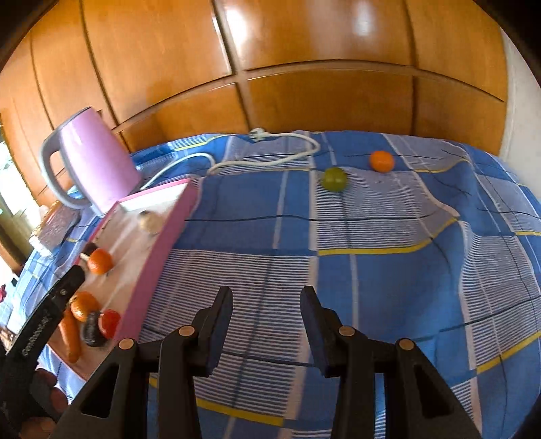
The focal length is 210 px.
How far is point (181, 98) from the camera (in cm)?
38.2
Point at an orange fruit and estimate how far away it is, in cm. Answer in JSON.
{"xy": [382, 162], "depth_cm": 25.8}
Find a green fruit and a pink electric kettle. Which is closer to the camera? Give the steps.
Green fruit: at (335, 179), depth ≈ 24.5 cm
Pink electric kettle: at (100, 166), depth ≈ 29.9 cm
Compare the depths: 24.5 < 29.9
Answer: green fruit
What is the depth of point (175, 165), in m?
0.425
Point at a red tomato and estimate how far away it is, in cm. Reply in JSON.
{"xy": [108, 322], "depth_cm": 14.6}
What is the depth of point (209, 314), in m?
0.090
